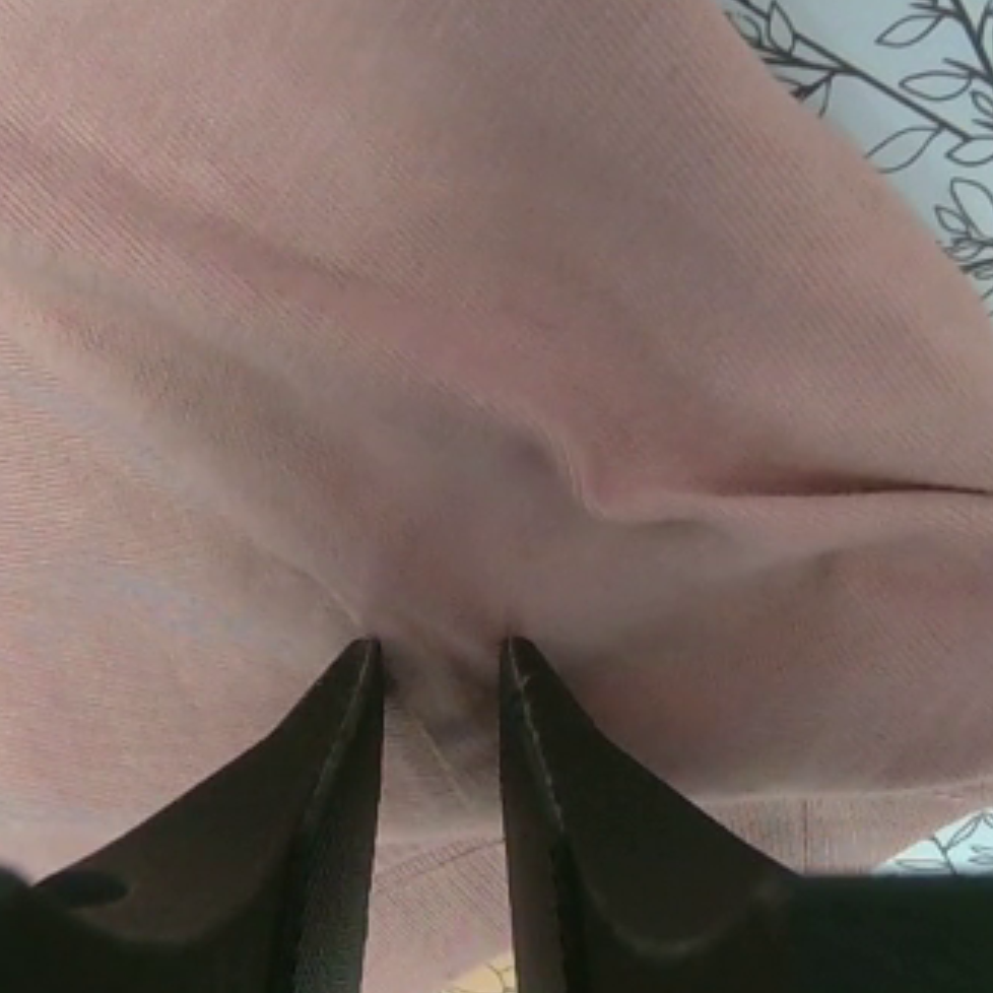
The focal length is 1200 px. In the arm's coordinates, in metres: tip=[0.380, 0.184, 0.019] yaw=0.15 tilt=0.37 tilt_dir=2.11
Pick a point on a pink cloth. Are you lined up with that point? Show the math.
Pink cloth: at (105, 239)
Spot straight below the gripper: (441, 648)
Gap right in the image: about -0.037 m
Gap up in the image: about 0.052 m
Image right, in the arm's axes = (cos(yaw), sin(yaw)) = (cos(0.15), sin(0.15)) = (0.989, 0.149)
Image up, in the arm's axes = (-sin(yaw), cos(yaw)) = (-0.149, 0.989)
Move = gap right * image right + gap up * image up = -0.037 * (0.989, 0.149) + 0.052 * (-0.149, 0.989) = (-0.044, 0.046) m
Target = tip + move = (0.380, 0.184) + (-0.044, 0.046) = (0.336, 0.230) m
Distance to move = sqrt((-0.044)^2 + 0.046^2) = 0.064 m
Lined up (within 0.02 m)? 0.064 >= 0.02, so no
